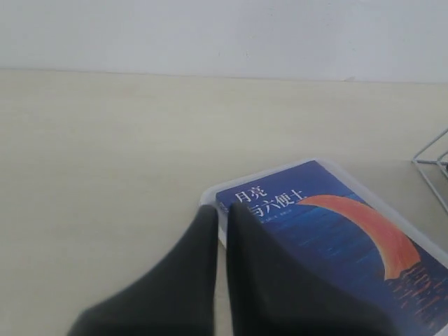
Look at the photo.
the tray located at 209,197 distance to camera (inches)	15
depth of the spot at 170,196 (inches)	15
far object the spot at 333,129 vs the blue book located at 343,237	spot at 333,129
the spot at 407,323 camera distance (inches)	11
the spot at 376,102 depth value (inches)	25
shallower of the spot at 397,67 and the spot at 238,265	spot at 238,265
